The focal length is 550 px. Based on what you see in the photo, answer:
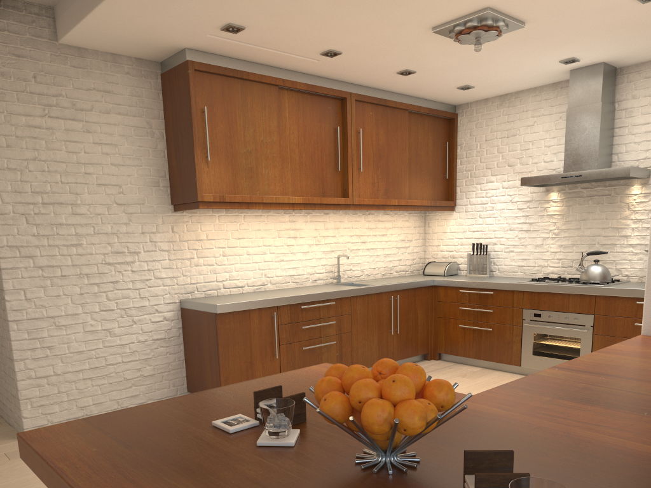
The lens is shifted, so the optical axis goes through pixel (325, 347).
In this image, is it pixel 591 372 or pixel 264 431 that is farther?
pixel 591 372

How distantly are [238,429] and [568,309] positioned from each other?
4345mm

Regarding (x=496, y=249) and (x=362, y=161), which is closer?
(x=362, y=161)

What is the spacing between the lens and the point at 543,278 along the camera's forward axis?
5476mm

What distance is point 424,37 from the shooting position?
13.3 feet

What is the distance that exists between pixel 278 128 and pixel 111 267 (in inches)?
71.6

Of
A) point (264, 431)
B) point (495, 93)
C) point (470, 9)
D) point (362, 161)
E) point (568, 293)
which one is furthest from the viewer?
point (495, 93)

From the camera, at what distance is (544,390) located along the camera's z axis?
5.76 feet

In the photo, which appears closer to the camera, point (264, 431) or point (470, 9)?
point (264, 431)

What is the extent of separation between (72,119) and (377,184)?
9.29ft

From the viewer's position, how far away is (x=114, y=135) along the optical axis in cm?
425

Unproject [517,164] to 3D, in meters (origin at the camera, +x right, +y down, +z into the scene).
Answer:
(2.01, -1.91, 5.81)

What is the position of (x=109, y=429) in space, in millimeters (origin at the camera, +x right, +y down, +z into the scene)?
(-590, 225, 1510)

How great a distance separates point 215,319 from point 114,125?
1.66m

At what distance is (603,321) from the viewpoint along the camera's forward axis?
481cm

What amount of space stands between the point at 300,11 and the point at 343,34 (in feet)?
1.70

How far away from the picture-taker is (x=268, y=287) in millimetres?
5390

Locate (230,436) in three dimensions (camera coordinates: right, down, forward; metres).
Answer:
(-0.25, 0.23, 1.43)

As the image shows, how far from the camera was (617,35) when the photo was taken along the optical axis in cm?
411

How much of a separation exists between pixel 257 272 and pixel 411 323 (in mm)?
1758

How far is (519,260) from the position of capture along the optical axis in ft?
19.5

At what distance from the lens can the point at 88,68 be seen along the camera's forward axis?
4.07m

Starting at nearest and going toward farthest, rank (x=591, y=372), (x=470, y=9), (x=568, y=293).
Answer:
(x=591, y=372)
(x=470, y=9)
(x=568, y=293)
